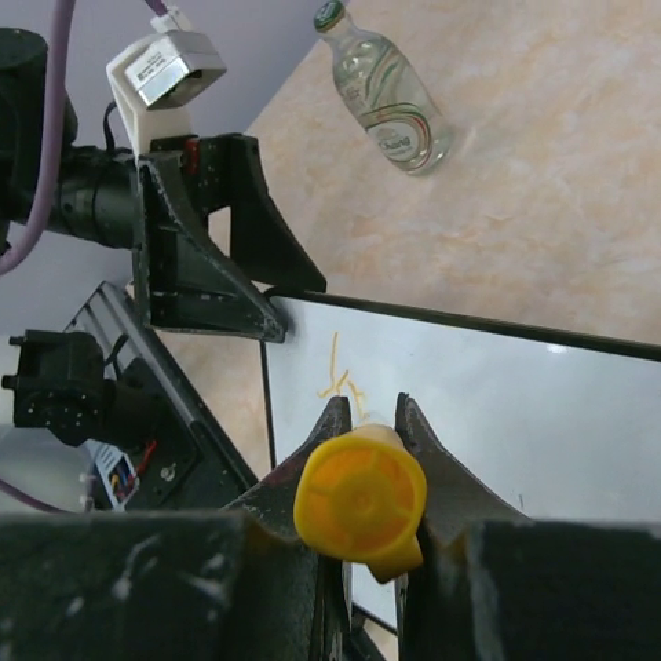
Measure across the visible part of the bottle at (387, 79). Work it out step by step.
True span ≈ 6.3 cm
Opposite edges: (348, 109), (409, 63)
Span in the image = √((409 − 348)² + (109 − 63)²) = 76 px
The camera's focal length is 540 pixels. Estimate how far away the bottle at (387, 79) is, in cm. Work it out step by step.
Distance = focal length × true span ÷ span in the image = 540 × 6.3 ÷ 76 = 44.8 cm
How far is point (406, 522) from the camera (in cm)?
7.0
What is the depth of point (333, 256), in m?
0.549
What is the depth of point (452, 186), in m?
0.503
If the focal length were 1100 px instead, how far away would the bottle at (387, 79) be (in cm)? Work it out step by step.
Distance = focal length × true span ÷ span in the image = 1100 × 6.3 ÷ 76 = 91.2 cm
